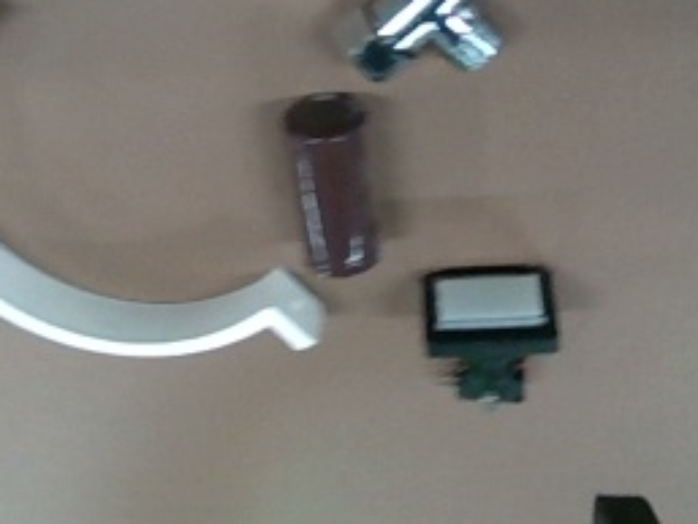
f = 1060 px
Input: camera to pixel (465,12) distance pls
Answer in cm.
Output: 32.8
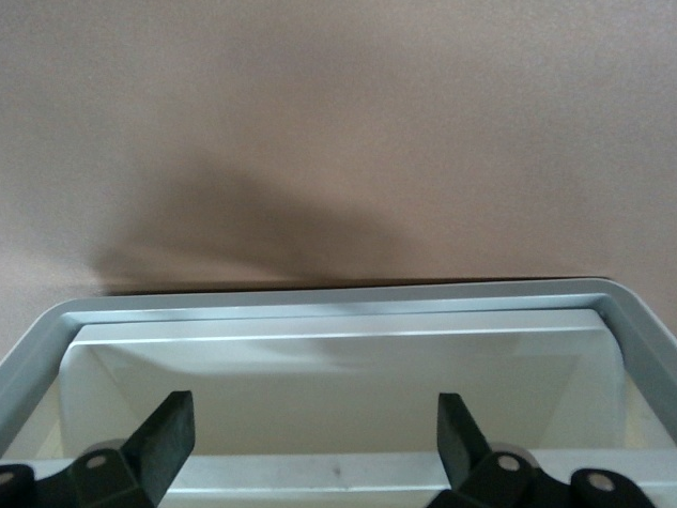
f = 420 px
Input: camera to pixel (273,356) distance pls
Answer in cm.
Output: 19.9
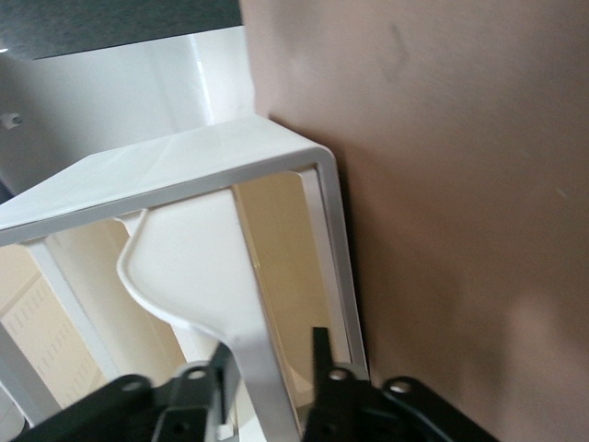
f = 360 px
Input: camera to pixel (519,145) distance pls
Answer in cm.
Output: 10.9
